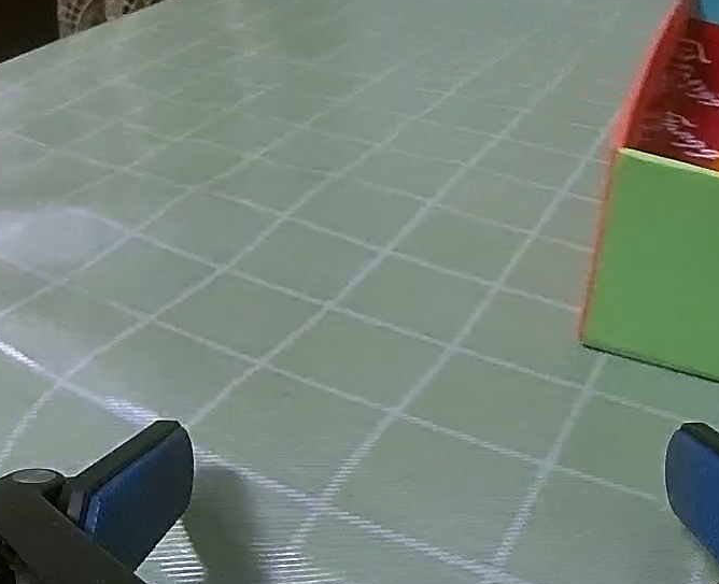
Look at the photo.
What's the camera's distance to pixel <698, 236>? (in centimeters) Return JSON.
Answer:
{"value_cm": 17.4}
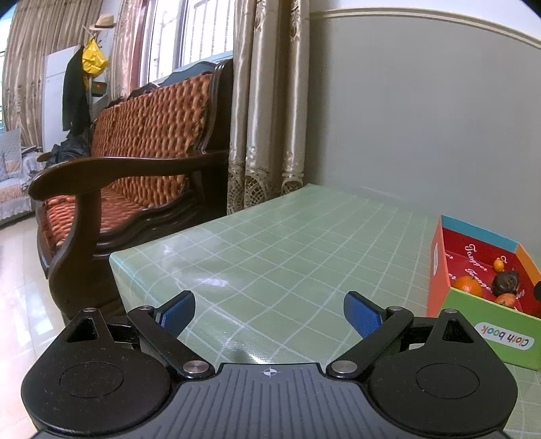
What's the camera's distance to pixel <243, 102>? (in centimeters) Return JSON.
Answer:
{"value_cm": 59.3}
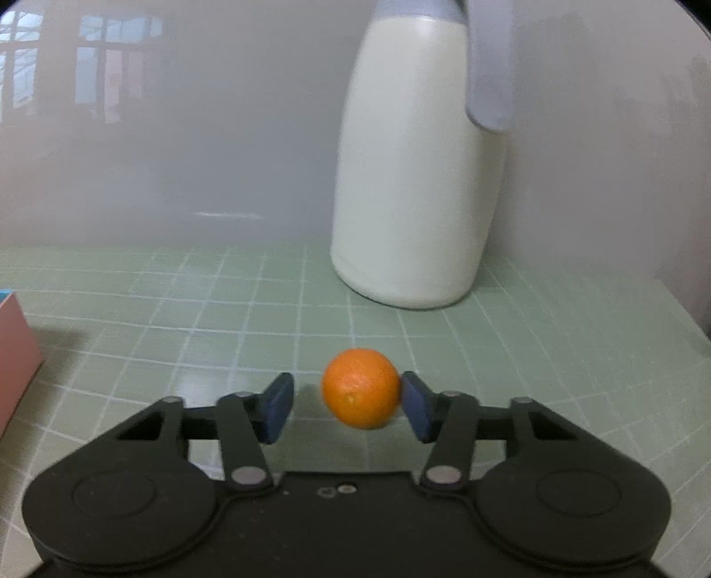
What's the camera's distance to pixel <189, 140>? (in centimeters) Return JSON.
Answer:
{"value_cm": 28.8}
